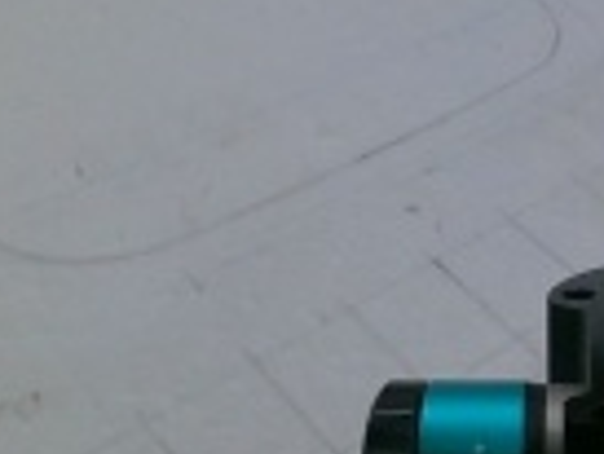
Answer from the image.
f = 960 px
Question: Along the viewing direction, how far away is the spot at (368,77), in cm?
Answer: 22.7 centimetres

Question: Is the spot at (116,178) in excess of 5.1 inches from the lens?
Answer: yes

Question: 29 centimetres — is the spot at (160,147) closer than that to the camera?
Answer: yes

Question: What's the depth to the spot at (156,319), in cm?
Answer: 17.8 centimetres

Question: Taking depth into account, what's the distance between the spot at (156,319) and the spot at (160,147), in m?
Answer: 0.047 metres

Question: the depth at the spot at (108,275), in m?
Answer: 0.187 metres

